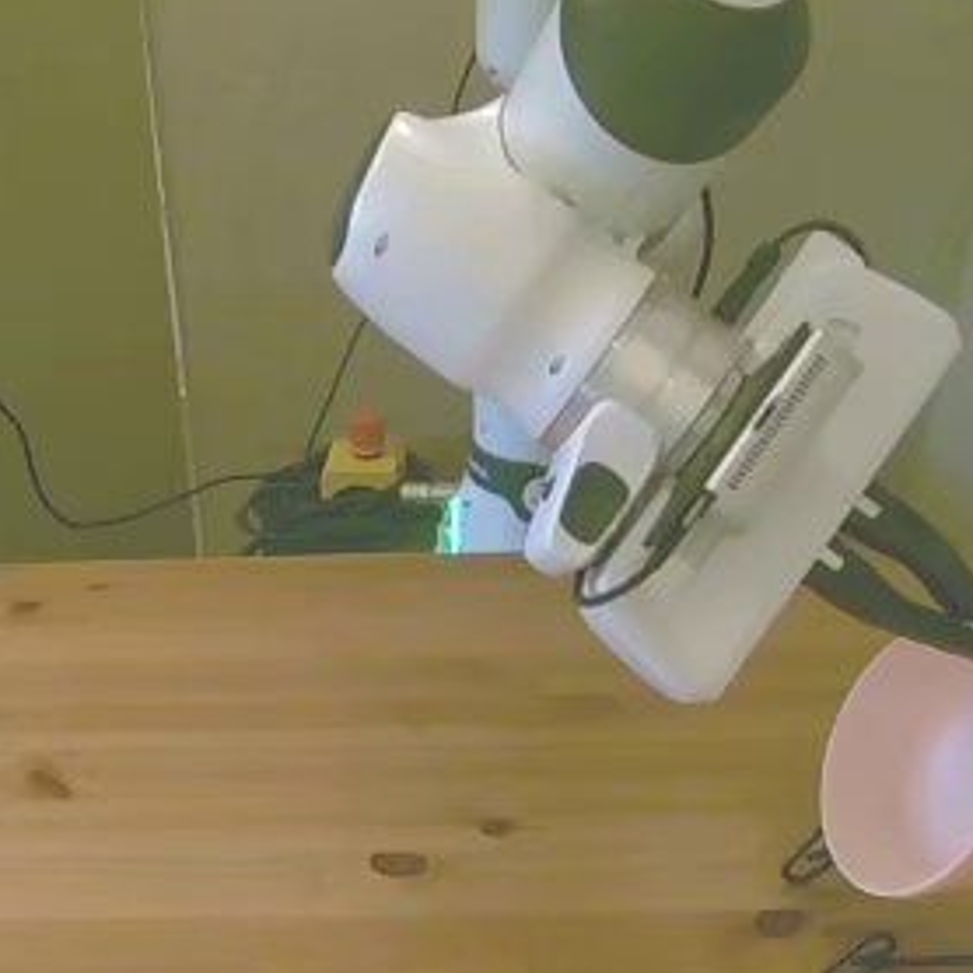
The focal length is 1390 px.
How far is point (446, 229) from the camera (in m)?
0.557
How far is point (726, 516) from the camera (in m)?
0.586
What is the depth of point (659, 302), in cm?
56.4
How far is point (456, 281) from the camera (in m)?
0.559
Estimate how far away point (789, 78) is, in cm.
53.7
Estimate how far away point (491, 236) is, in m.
0.557
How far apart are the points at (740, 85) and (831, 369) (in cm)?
12.5
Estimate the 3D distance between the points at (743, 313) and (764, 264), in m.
0.022
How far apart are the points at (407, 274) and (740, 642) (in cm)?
20.6
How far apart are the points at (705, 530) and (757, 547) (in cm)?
2.3
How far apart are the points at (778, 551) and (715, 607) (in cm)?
3.5
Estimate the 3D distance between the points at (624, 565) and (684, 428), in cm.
6.0
